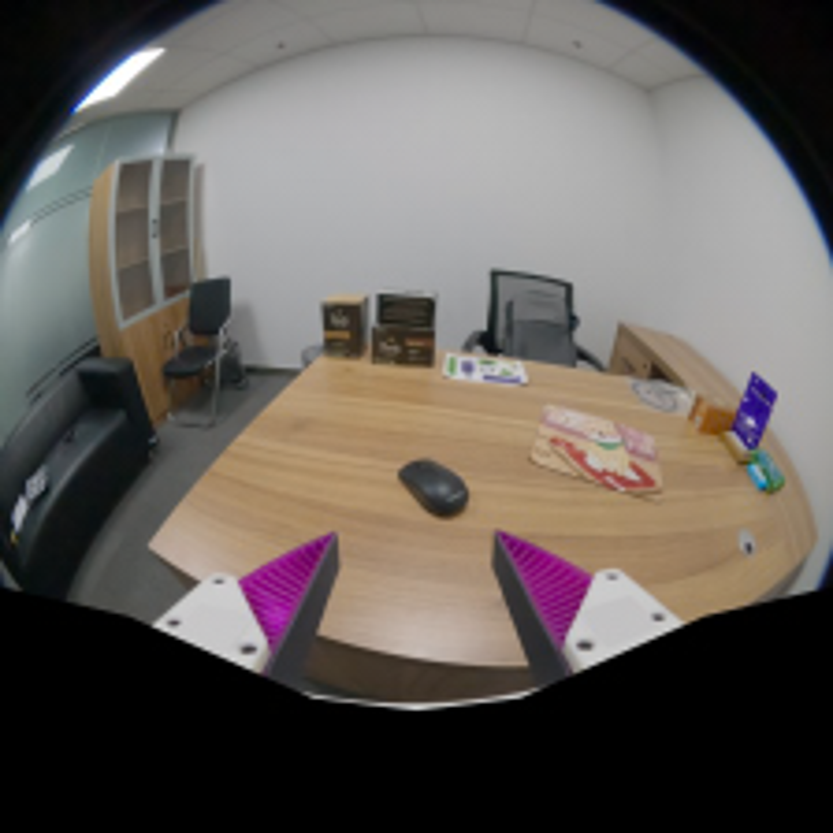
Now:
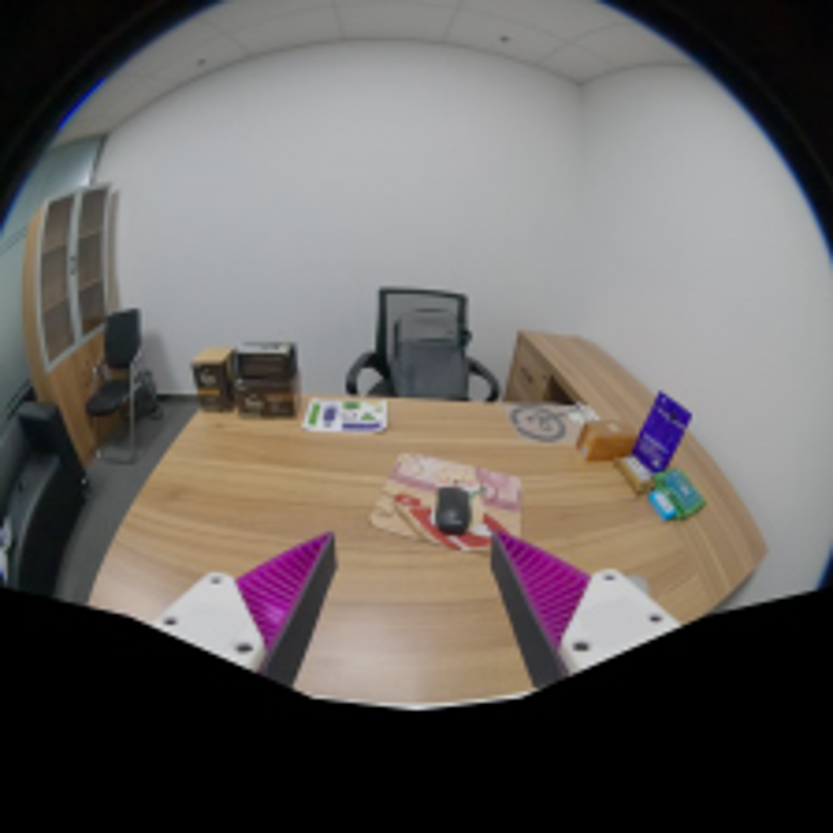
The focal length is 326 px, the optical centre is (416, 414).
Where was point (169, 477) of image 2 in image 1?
[291, 411]
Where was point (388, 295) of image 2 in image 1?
[499, 277]
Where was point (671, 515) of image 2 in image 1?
[763, 485]
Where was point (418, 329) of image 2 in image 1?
[530, 310]
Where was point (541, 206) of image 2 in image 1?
[632, 205]
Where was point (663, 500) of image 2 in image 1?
[758, 471]
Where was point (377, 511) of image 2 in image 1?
[536, 450]
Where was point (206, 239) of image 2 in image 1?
[305, 214]
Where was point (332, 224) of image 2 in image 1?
[438, 208]
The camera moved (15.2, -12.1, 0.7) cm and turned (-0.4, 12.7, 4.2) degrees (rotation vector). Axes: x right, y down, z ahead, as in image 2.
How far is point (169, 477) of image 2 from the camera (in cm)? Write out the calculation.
In image 1: (291, 411)
Lens distortion: too large to triangulate
Depth by eye ≈ 52.1 cm
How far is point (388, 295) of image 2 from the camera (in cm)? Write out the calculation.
In image 1: (499, 277)
Lens distortion: too large to triangulate
Depth by eye ≈ 143.6 cm
